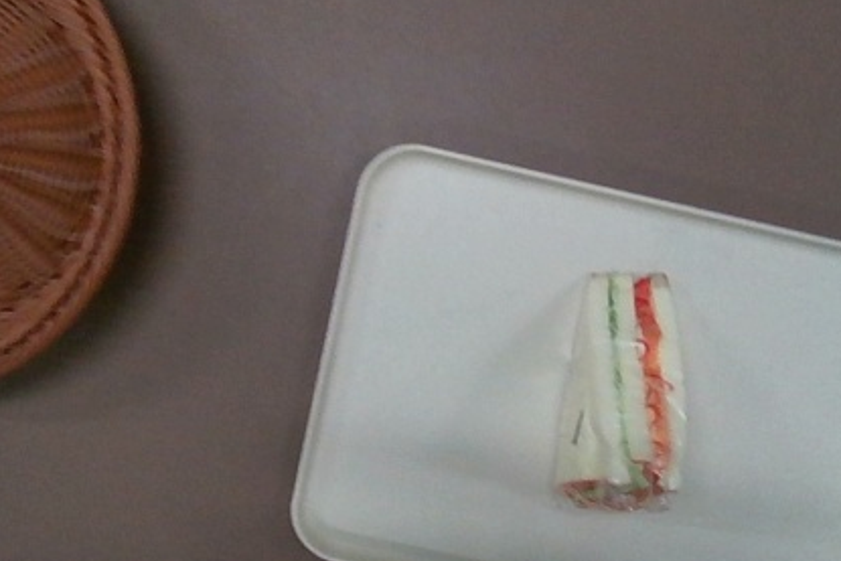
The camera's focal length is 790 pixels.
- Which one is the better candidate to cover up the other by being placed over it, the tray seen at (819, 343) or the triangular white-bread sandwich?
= the tray
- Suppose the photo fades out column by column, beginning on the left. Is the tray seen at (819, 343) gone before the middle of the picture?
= no
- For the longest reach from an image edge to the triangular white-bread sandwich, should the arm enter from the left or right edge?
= left
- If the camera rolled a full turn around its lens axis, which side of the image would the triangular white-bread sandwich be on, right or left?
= right
